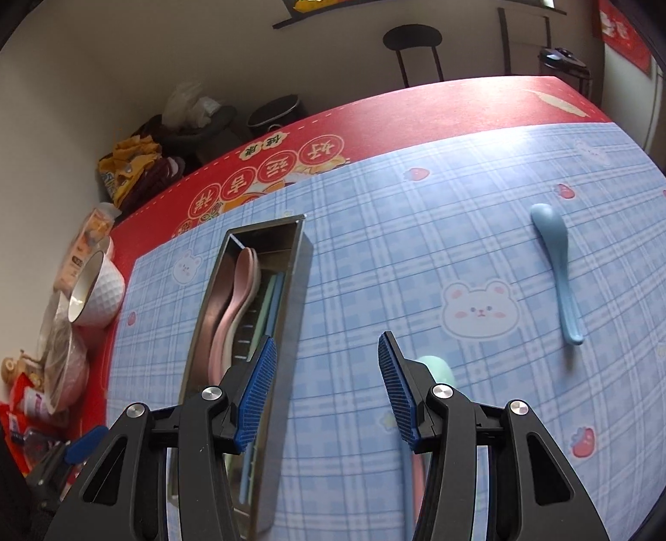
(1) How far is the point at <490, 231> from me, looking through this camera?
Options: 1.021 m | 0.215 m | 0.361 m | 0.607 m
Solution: 0.215 m
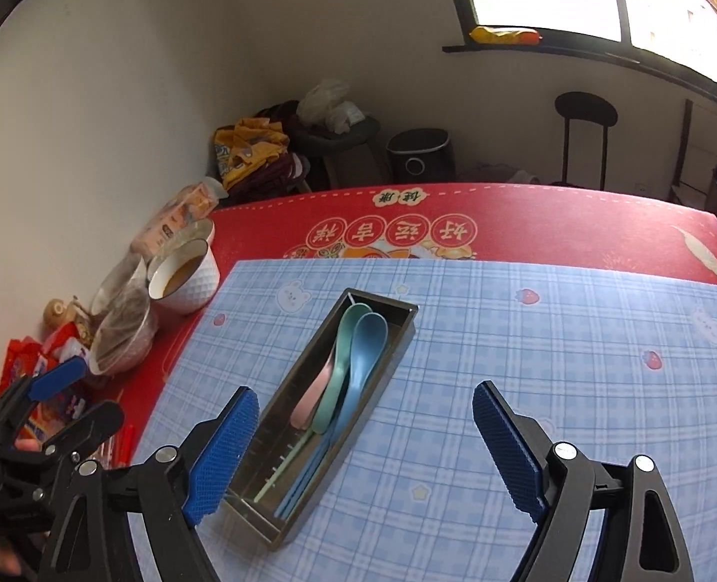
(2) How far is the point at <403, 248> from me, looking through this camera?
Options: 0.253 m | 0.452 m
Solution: 0.452 m
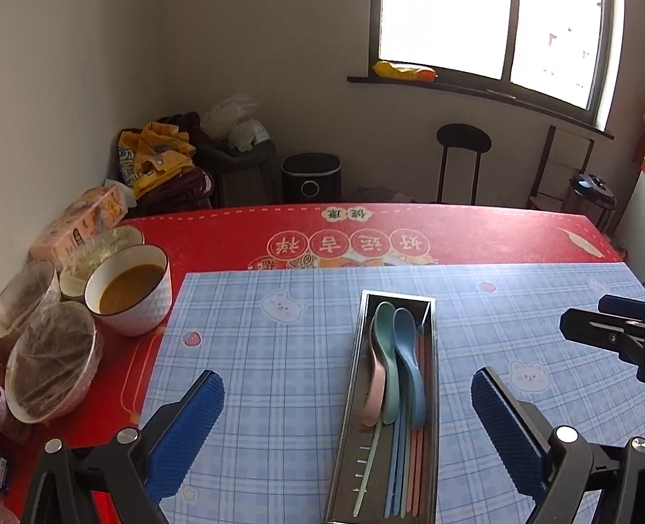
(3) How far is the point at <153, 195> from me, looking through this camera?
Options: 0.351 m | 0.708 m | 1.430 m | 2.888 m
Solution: 0.708 m
